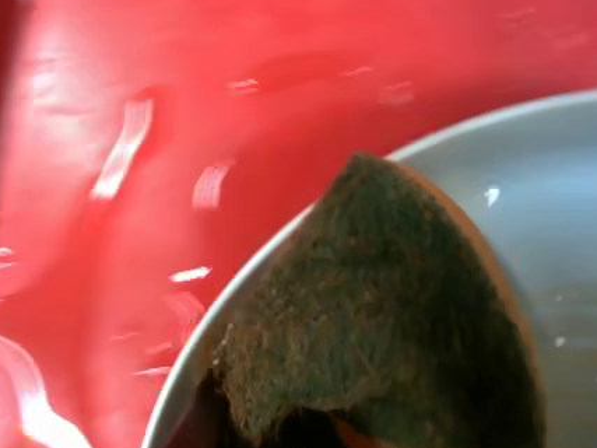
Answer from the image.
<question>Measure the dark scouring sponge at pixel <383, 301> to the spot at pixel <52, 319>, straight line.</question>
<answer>Around 0.08 meters.</answer>
